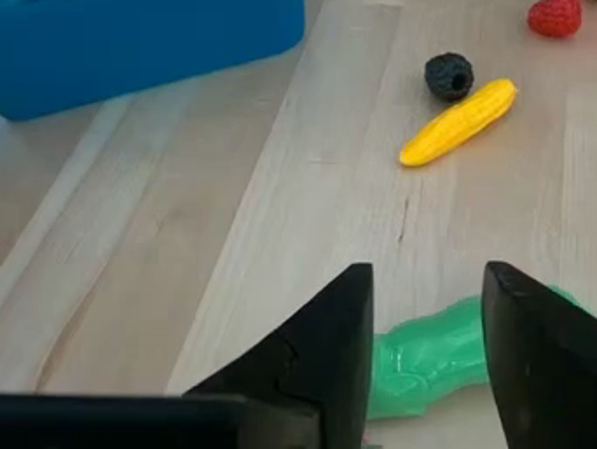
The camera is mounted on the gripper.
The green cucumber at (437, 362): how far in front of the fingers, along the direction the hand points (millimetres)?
about 58 millimetres
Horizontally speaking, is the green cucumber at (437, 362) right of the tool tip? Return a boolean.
true
